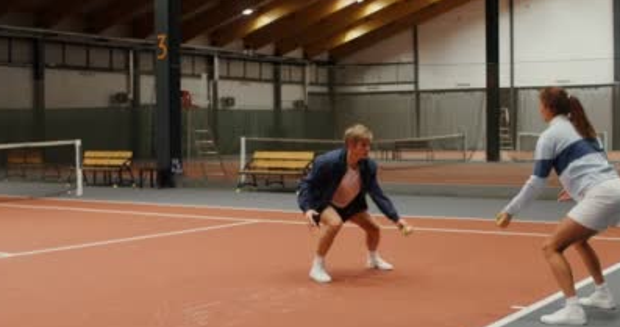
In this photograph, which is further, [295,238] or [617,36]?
[617,36]

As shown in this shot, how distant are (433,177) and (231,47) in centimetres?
1858

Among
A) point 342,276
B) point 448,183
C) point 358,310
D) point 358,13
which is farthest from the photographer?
point 358,13

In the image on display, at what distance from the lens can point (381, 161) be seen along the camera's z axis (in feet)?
92.3

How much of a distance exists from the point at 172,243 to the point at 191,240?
285 mm

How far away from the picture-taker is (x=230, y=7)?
104ft

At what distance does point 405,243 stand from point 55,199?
26.9 ft

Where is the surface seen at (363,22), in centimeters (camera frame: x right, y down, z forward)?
(240, -635, 3886)

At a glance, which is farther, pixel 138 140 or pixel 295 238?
pixel 138 140

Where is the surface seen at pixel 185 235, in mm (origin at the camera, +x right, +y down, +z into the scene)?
(-1404, 809, 9804)

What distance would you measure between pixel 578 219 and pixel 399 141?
73.7 feet

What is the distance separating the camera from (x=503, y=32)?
37.6 metres

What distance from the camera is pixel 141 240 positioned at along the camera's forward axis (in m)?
9.47

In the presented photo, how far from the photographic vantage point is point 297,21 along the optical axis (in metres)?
36.0

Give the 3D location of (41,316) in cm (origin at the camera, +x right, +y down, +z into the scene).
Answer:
(-173, 99, 566)

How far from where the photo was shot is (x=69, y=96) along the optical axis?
30968mm

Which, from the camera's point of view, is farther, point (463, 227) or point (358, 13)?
point (358, 13)

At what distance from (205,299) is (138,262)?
1.95 meters

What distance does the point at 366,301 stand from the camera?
5.98m

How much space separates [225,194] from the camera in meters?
15.4

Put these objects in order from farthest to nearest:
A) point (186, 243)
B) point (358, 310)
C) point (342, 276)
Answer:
point (186, 243), point (342, 276), point (358, 310)

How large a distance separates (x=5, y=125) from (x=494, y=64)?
562 inches

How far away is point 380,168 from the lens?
24069 mm
